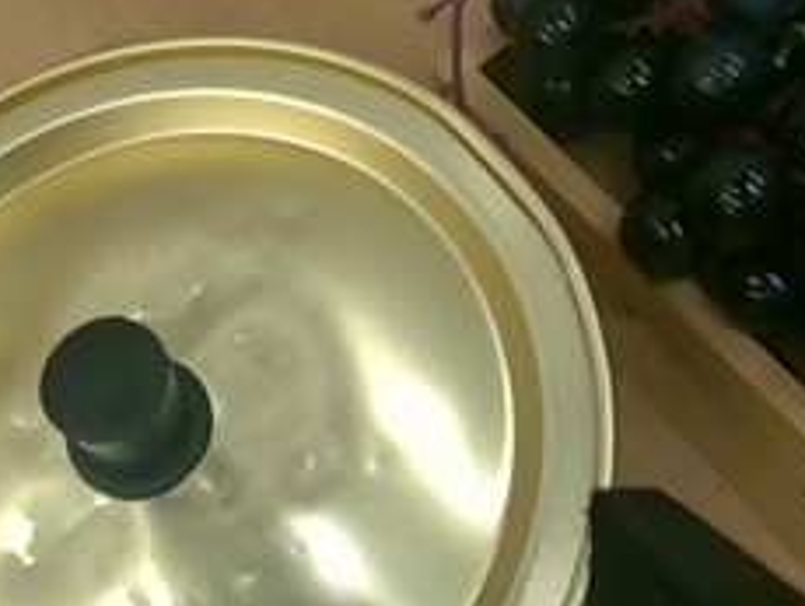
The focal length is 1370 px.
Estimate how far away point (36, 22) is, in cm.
40.1
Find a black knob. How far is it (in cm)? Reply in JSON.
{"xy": [127, 408], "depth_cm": 23.0}
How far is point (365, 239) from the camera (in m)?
0.269
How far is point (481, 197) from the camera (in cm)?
26.6
